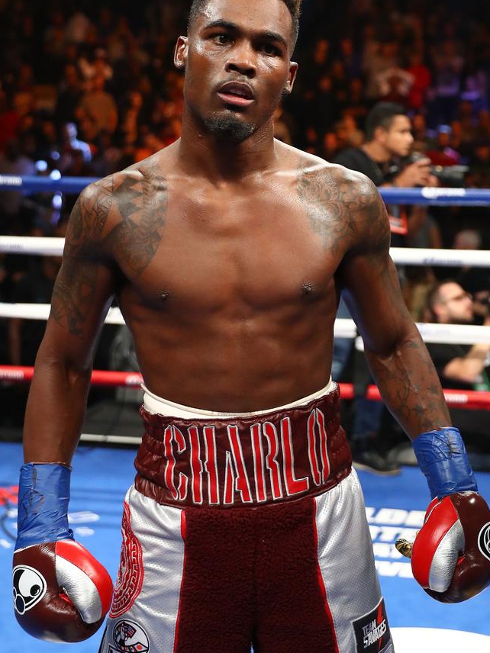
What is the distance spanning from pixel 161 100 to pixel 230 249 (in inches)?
269

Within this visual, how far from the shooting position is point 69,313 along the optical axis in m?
1.51

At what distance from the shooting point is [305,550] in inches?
55.7

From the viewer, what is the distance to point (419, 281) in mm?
4297

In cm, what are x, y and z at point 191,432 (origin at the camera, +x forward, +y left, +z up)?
(143, 8, -16)

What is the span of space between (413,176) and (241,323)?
2591mm

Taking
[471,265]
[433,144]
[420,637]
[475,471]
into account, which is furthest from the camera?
[433,144]

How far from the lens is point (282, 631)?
4.60 feet

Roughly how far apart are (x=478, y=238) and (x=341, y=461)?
411cm

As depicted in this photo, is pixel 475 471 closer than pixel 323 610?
No

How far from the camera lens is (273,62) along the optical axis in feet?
4.74

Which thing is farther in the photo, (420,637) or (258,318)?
(420,637)

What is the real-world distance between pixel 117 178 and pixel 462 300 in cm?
265

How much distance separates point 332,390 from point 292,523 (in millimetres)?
222

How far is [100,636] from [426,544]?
1.35 m

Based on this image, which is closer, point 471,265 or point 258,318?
point 258,318

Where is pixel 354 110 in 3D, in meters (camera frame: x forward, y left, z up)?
(7.59, -0.87, 1.71)

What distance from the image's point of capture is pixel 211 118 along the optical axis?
55.6 inches

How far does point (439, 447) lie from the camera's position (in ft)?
4.91

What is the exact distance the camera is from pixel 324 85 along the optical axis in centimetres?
797

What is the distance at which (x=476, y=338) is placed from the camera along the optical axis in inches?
127

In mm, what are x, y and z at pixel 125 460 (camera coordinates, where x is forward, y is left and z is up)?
(3830, 475, -532)

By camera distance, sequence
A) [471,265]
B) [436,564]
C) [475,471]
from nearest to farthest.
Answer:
[436,564] → [475,471] → [471,265]
